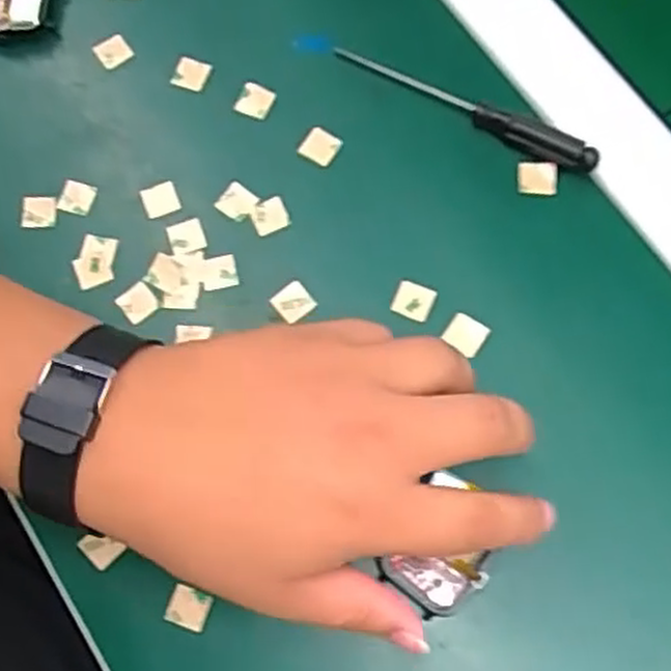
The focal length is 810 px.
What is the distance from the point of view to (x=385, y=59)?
15.75 inches

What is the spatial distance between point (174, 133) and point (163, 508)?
212 mm

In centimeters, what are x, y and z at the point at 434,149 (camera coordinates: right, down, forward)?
(4.6, -8.7, 39.1)

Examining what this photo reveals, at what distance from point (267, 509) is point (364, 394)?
0.168ft

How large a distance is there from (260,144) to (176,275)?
77mm

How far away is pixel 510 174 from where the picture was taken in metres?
0.39

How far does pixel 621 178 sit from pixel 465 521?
186 millimetres

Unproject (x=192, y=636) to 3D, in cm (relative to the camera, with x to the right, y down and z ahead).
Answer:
(-5.9, 12.5, 33.1)

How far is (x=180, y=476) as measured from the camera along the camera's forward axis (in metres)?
0.26

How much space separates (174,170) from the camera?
1.283ft

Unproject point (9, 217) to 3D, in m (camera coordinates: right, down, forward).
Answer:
(-0.157, -0.057, 0.384)

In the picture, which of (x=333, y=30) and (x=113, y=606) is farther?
(x=333, y=30)

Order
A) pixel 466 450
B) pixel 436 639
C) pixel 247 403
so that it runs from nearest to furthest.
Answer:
1. pixel 247 403
2. pixel 466 450
3. pixel 436 639

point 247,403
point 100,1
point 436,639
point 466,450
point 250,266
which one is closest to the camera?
point 247,403

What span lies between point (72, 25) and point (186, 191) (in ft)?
0.37

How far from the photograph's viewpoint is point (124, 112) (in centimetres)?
40.3

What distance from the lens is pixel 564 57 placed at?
1.344 ft

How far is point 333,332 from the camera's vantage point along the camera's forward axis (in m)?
0.30

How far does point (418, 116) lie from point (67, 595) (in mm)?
270

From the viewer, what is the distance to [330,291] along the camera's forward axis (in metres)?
0.38

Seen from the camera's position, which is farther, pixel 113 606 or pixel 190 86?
pixel 190 86

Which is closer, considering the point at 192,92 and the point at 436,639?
the point at 436,639

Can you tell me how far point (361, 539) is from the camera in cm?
27.1
